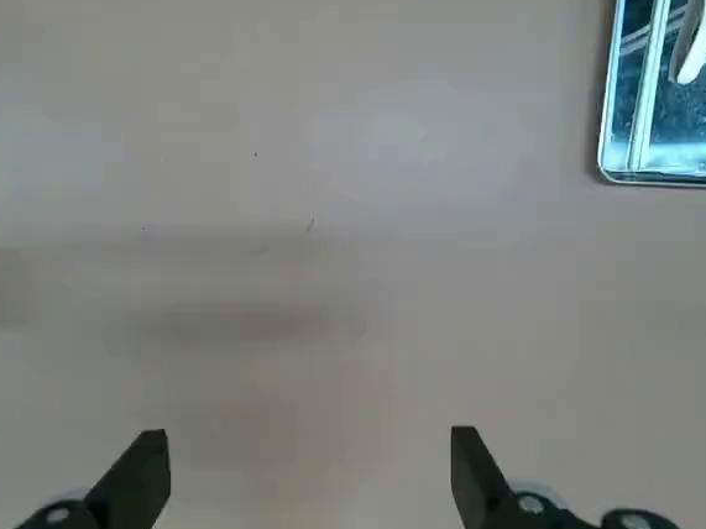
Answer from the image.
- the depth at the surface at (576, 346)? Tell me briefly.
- It's roughly 56.9 centimetres from the lens.
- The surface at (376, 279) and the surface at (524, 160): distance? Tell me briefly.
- About 21.2 centimetres.
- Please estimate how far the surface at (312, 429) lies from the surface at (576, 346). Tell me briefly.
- I get 33.0 centimetres.
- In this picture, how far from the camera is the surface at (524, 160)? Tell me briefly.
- The surface at (524, 160) sits about 53.4 centimetres away.
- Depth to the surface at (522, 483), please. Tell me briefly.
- Somewhere near 59.6 centimetres.
